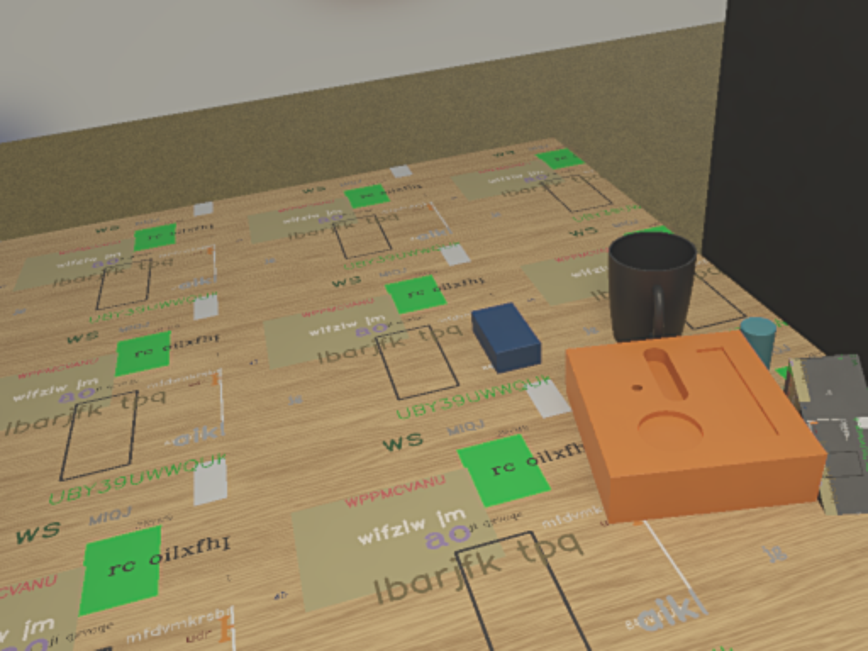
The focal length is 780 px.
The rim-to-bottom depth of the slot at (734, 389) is 0.3 centimetres.
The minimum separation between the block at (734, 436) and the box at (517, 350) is 5.0 centimetres.
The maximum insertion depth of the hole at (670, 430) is 0.6 centimetres.
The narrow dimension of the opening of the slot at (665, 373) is 2.2 centimetres.
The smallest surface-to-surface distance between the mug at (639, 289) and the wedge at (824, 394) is 11.7 centimetres.
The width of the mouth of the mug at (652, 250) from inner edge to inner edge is 8.0 centimetres.
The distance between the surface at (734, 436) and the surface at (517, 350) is 23.5 centimetres.
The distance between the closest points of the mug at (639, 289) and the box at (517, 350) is 8.2 centimetres.
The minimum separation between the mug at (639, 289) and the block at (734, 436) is 0.8 centimetres.
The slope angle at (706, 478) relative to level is 90 deg.
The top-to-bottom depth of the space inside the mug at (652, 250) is 9.6 centimetres.
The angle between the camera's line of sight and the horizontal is 33 deg.
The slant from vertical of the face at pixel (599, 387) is 90 deg.
